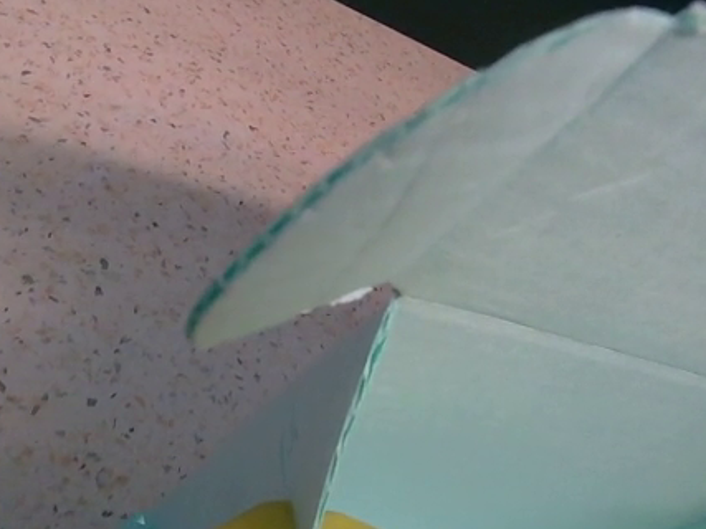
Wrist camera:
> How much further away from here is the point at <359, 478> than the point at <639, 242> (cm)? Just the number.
5.7
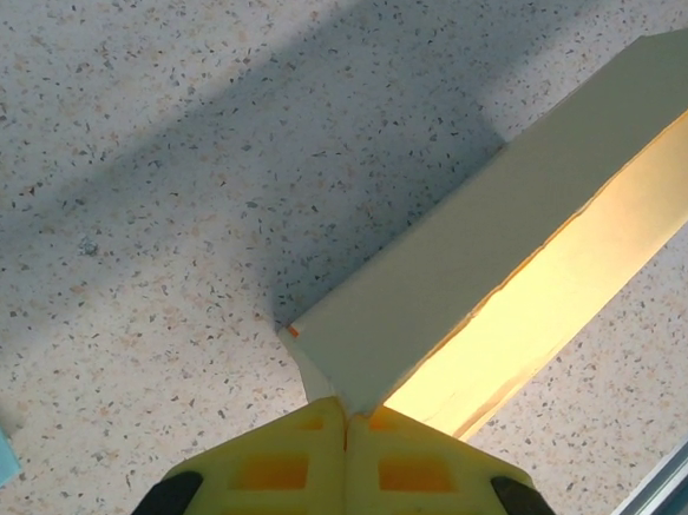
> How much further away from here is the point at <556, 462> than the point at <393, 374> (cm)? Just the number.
16.1
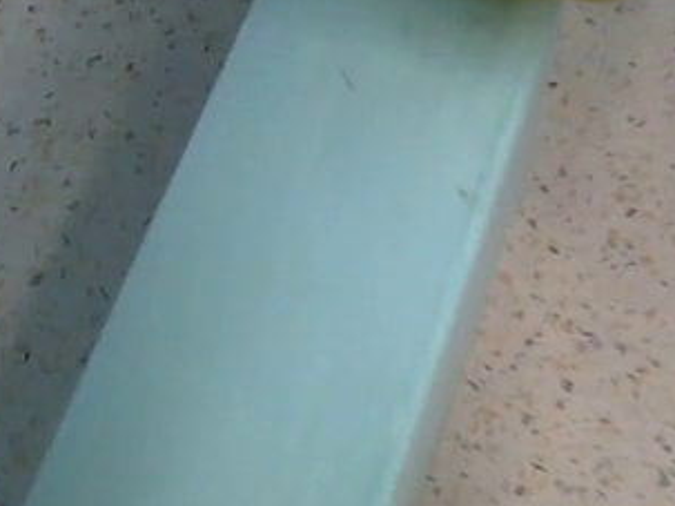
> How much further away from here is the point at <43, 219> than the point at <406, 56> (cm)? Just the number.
11.3
